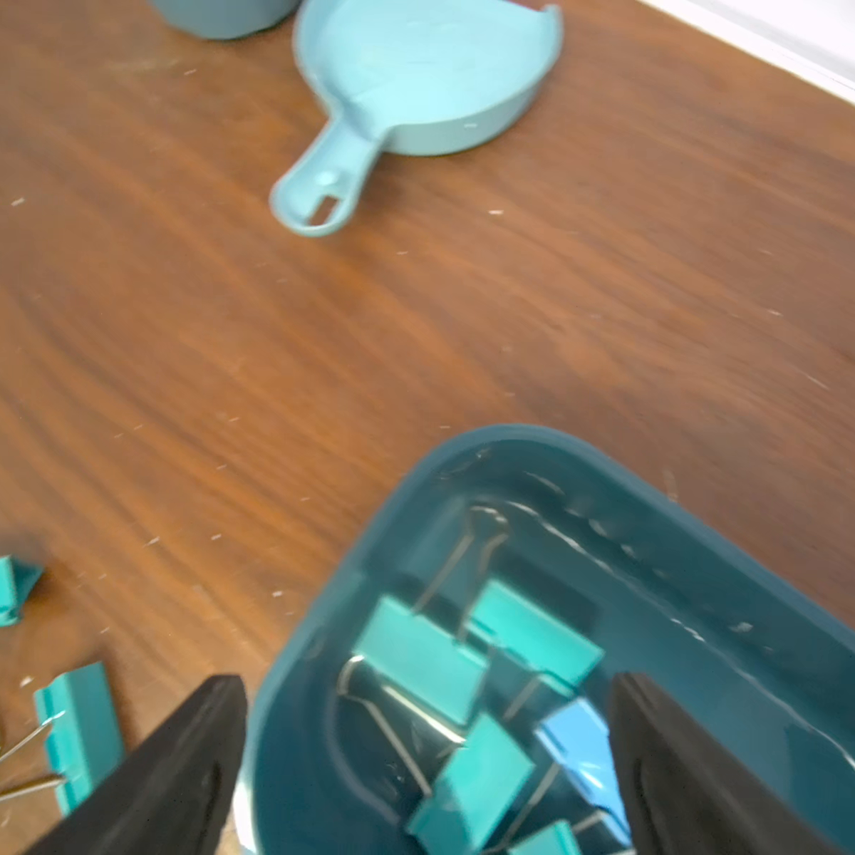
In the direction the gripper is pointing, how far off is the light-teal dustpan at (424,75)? Approximately 29.2 cm
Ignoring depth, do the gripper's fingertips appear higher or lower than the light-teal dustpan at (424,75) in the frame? Lower
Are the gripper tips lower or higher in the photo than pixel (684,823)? Higher
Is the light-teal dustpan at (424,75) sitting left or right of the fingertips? Right
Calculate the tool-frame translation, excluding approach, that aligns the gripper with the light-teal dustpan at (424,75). Right by 1.2 cm / up by 13.7 cm
